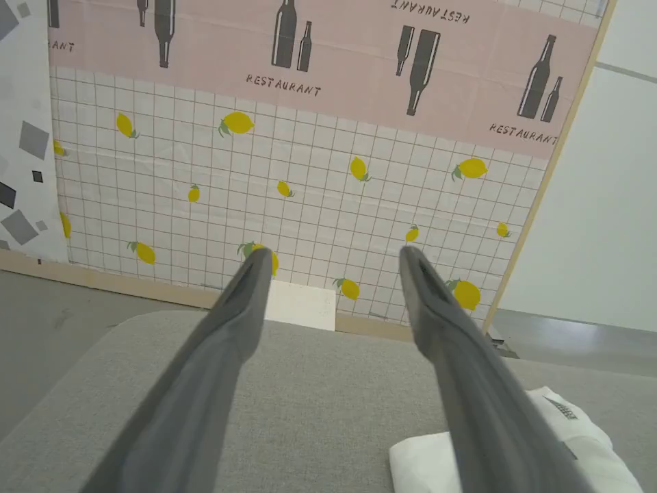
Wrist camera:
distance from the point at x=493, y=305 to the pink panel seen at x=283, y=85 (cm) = 83
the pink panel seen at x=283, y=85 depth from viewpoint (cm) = 77
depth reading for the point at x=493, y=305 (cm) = 99
